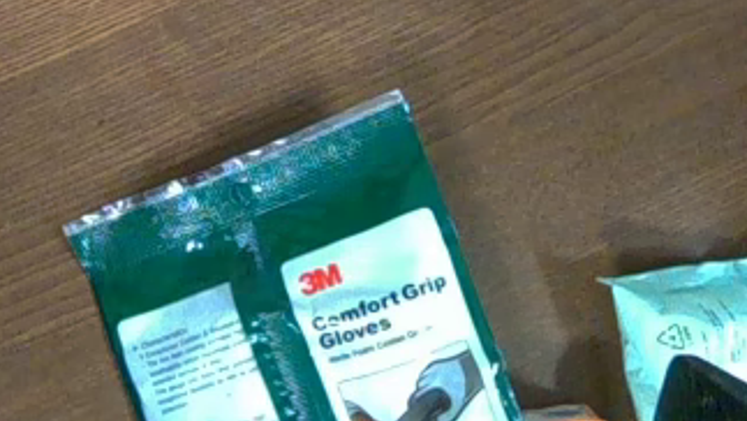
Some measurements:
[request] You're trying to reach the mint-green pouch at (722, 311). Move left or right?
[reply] Right
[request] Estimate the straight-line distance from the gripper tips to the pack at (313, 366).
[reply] 0.183 m
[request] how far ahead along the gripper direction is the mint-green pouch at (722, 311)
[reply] 0.148 m
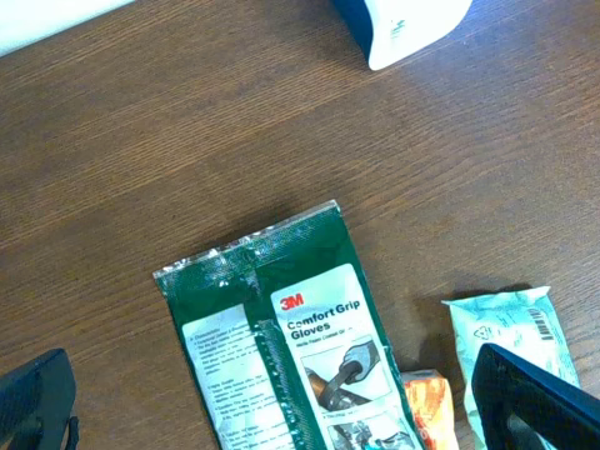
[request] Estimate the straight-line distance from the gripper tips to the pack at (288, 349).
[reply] 0.183 m
